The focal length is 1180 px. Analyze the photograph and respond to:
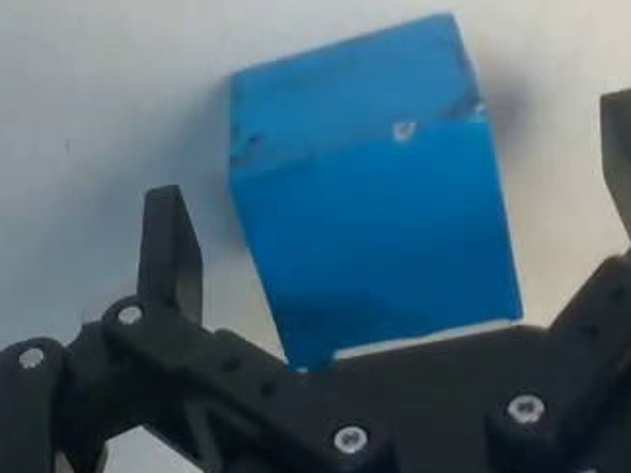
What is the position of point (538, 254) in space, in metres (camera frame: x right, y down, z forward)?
(0.055, 0.005, 0.295)

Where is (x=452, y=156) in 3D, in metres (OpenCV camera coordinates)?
(0.025, -0.015, 0.224)

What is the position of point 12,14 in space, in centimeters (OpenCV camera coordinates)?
(-6.5, -4.8, 25.7)

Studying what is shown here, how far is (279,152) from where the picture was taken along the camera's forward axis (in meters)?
0.23

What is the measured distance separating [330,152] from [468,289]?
0.04m

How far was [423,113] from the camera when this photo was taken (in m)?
0.23

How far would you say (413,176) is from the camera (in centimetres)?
22.6

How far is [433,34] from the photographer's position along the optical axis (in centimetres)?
25.4

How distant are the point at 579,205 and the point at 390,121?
0.08 m

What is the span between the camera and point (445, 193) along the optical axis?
0.747 feet

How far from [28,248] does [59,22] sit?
2.32 inches

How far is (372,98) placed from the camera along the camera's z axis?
0.777ft

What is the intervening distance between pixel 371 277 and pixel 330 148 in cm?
2.9

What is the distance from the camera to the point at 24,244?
287 mm

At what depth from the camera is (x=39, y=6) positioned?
0.26 meters

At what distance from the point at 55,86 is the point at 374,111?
0.256 feet

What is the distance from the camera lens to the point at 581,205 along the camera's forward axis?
288 millimetres

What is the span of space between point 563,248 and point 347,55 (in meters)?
0.08
